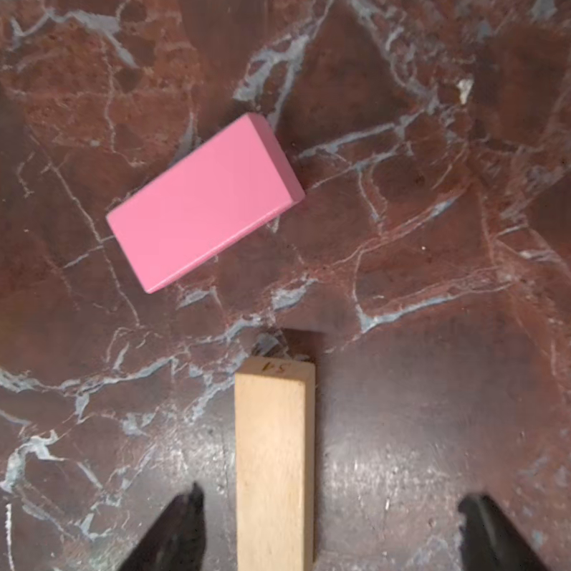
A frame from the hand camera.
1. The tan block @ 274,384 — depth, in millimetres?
approximately 158 mm
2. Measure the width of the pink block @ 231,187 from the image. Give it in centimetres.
approximately 2.9 cm
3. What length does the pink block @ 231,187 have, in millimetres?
approximately 63 mm
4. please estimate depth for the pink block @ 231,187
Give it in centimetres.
approximately 15.0 cm
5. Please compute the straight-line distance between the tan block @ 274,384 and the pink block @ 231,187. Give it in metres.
approximately 0.061 m
